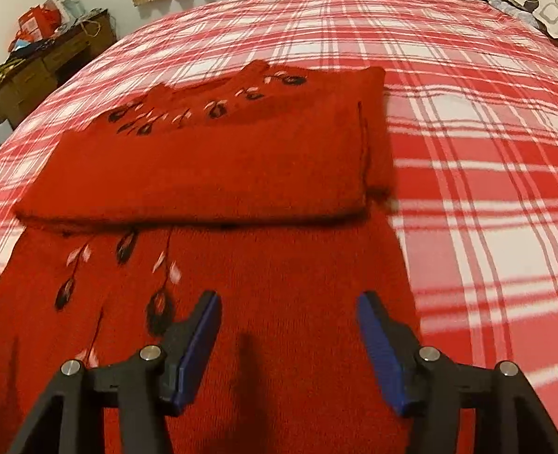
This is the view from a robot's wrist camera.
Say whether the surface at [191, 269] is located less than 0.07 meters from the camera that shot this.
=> No
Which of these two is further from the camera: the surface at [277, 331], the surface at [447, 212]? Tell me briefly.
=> The farther one is the surface at [447, 212].
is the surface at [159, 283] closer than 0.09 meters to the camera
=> No
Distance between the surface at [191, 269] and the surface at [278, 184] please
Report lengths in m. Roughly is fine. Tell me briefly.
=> ~0.08 meters
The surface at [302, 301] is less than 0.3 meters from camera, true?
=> Yes
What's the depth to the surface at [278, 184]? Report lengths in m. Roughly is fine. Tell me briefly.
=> About 0.18 meters from the camera.
